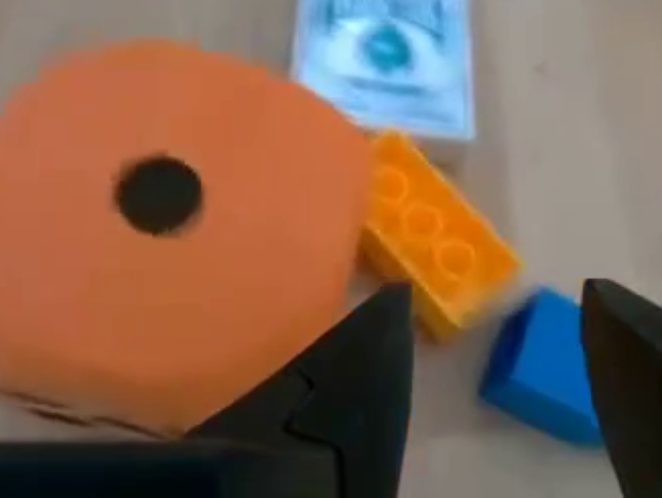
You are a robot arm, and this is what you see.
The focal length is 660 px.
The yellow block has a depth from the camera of 21 cm.
